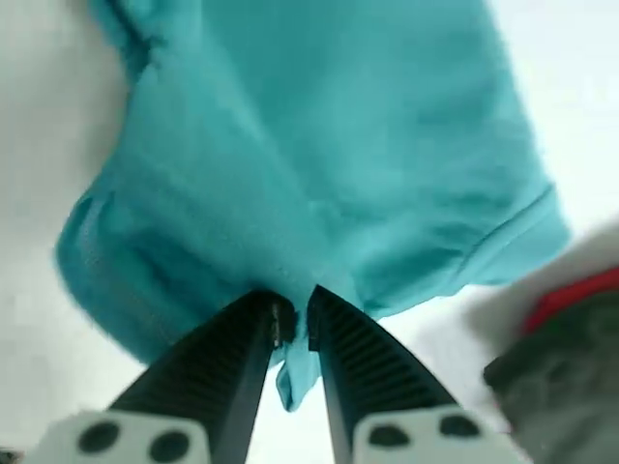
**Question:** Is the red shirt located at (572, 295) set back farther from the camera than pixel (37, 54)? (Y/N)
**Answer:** Y

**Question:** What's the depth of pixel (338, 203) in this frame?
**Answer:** 182 millimetres

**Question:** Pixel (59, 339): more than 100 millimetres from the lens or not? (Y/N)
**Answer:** Y

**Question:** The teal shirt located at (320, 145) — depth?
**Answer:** 176 millimetres

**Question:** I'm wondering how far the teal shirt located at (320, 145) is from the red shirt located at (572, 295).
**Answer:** 150 millimetres

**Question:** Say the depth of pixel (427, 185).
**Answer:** 188 millimetres

